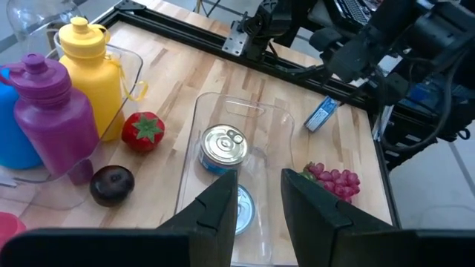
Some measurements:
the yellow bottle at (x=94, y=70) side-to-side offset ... 0.198 m left
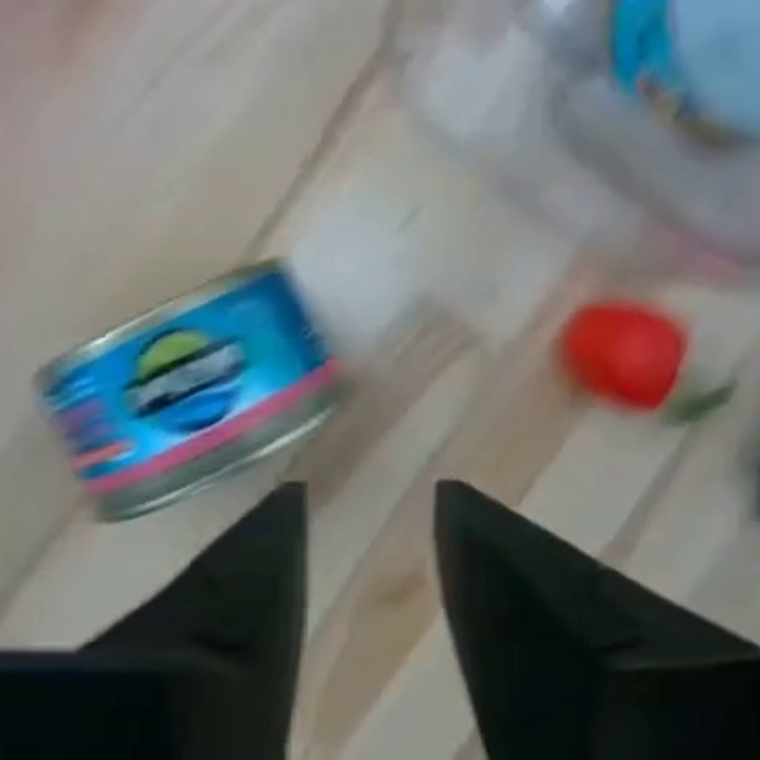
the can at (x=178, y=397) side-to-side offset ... 0.043 m left
